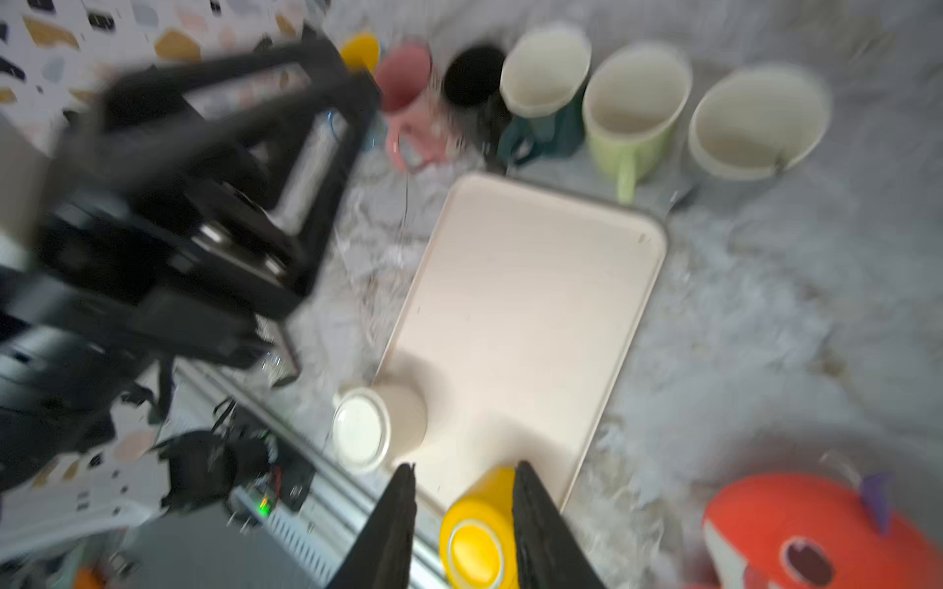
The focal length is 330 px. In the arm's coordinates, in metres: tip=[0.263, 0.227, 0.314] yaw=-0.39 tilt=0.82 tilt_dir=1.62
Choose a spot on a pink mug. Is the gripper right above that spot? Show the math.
Pink mug: at (417, 115)
Going straight down, the gripper lands at: (575, 409)
Offset right in the picture ≈ -0.133 m
Offset up in the picture ≈ 0.302 m
Picture right, in the arm's axes = (cos(yaw), sin(yaw)) = (cos(-0.39), sin(-0.39)) = (0.925, -0.380)
Picture up, in the arm's axes = (-sin(yaw), cos(yaw)) = (0.380, 0.925)
Move = offset right × picture right + offset up × picture up = -0.133 × (0.925, -0.380) + 0.302 × (0.380, 0.925) = (-0.008, 0.330) m
Goal = tip + move = (0.263, 0.227) + (-0.008, 0.330) = (0.255, 0.557) m
Length of the move = √((-0.008)² + 0.330²) = 0.330 m
Lined up (within 0.02 m)? 0.330 ≥ 0.02, so no
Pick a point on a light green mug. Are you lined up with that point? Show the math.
Light green mug: at (640, 84)
Going straight down, the gripper lands at: (575, 409)
Offset right in the picture ≈ 0.092 m
Offset up in the picture ≈ 0.276 m
Picture right, in the arm's axes = (cos(yaw), sin(yaw)) = (cos(-0.39), sin(-0.39)) = (0.925, -0.380)
Picture up, in the arm's axes = (-sin(yaw), cos(yaw)) = (0.380, 0.925)
Move = offset right × picture right + offset up × picture up = 0.092 × (0.925, -0.380) + 0.276 × (0.380, 0.925) = (0.190, 0.220) m
Goal = tip + move = (0.263, 0.227) + (0.190, 0.220) = (0.453, 0.447) m
Length of the move = √(0.190² + 0.220²) = 0.291 m
Lined up (within 0.02 m)? 0.291 ≥ 0.02, so no
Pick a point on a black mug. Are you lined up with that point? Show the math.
Black mug: at (473, 74)
Going straight down, the gripper lands at: (575, 409)
Offset right in the picture ≈ -0.075 m
Offset up in the picture ≈ 0.359 m
Picture right, in the arm's axes = (cos(yaw), sin(yaw)) = (cos(-0.39), sin(-0.39)) = (0.925, -0.380)
Picture up, in the arm's axes = (-sin(yaw), cos(yaw)) = (0.380, 0.925)
Move = offset right × picture right + offset up × picture up = -0.075 × (0.925, -0.380) + 0.359 × (0.380, 0.925) = (0.067, 0.361) m
Goal = tip + move = (0.263, 0.227) + (0.067, 0.361) = (0.330, 0.588) m
Length of the move = √(0.067² + 0.361²) = 0.367 m
Lined up (within 0.02 m)? 0.367 ≥ 0.02, so no
